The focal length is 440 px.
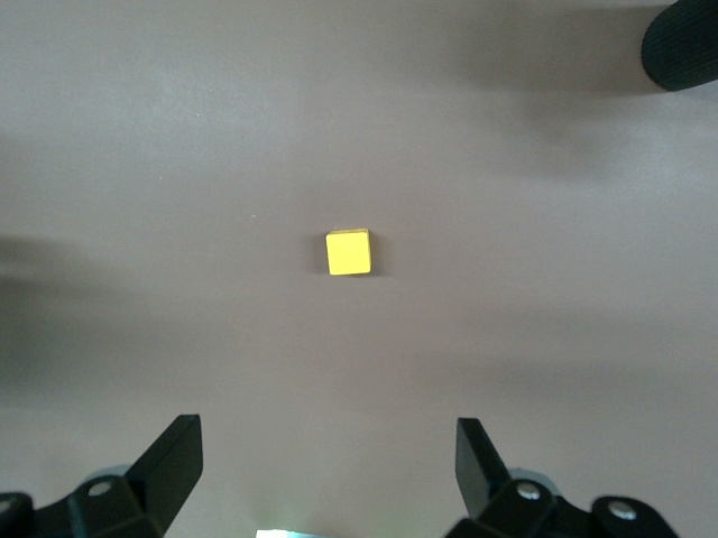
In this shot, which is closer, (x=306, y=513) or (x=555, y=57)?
(x=555, y=57)

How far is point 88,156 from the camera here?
0.57 meters

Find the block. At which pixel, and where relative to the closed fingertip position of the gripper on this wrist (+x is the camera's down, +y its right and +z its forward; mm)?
[348,253], offset (-80, -5, 362)

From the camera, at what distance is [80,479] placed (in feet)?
2.17

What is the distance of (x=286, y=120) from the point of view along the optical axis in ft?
1.79

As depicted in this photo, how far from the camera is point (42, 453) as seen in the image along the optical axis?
0.66 metres

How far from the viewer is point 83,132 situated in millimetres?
562

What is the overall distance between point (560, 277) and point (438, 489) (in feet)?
1.16

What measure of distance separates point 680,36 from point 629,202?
18.6 cm

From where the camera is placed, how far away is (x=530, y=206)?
0.55 meters

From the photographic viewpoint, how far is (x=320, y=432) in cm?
62.6

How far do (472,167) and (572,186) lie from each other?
12.8 cm

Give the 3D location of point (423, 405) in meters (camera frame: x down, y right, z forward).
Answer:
(0.189, 0.087, 0.610)

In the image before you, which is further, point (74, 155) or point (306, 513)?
point (306, 513)

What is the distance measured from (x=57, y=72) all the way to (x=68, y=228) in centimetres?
19.9

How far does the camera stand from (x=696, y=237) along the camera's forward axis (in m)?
0.55

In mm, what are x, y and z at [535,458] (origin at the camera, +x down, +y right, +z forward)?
(270, 249, 617)

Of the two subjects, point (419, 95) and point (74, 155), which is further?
point (74, 155)
